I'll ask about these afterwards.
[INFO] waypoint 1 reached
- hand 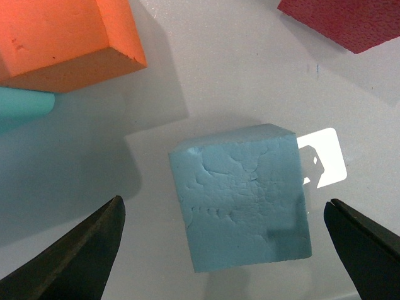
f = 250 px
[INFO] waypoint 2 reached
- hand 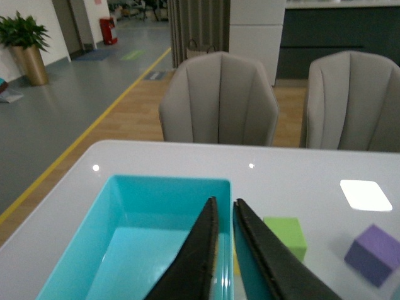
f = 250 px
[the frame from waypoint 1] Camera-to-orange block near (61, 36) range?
11.1 cm

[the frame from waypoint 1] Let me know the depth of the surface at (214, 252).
11.4 cm

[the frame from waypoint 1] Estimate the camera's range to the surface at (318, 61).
16.0 cm

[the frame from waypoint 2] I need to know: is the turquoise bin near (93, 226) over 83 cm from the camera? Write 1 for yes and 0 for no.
0

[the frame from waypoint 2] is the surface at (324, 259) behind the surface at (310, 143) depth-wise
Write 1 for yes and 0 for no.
0

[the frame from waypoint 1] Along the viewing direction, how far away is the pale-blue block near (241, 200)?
11.1 cm

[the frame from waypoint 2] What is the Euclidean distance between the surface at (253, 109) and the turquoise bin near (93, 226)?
68.3 cm

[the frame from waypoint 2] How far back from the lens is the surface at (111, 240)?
47.8 cm

